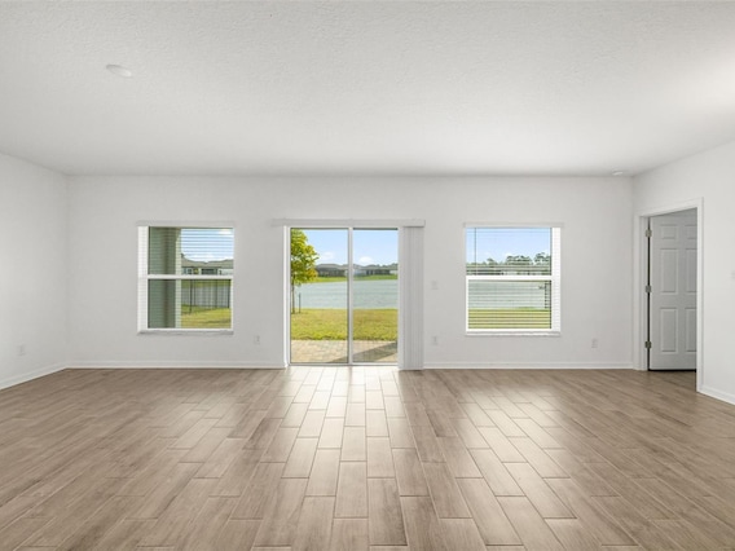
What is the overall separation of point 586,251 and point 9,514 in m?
6.49

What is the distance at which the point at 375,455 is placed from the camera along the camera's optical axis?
2993mm

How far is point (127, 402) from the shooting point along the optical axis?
4239 millimetres

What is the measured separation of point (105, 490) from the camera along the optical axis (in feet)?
8.15

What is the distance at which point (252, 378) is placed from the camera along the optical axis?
5.33 metres

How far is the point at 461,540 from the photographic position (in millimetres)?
2032

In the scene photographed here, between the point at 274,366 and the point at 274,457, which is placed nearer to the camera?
the point at 274,457

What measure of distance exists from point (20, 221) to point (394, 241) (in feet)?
15.6

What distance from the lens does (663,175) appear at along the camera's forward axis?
5383mm

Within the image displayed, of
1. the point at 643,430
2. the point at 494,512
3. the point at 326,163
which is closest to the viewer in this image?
the point at 494,512

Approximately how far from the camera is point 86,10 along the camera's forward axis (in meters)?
2.21

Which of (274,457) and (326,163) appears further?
(326,163)

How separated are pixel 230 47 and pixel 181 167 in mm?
3272

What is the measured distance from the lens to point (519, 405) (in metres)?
4.20

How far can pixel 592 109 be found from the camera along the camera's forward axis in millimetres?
3522

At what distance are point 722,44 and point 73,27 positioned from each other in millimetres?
3801

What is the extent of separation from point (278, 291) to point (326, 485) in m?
3.67

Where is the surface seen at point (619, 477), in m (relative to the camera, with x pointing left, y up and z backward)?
(-1.59, -1.28, -2.66)

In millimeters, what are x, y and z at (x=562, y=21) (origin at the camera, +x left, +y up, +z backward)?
(-1068, 1395, -2307)

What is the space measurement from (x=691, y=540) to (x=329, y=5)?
3.22 meters

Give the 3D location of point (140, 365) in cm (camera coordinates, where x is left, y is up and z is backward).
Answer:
(320, -127, -587)

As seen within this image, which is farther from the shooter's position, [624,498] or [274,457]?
[274,457]

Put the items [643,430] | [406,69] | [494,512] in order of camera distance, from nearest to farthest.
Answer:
[494,512] → [406,69] → [643,430]
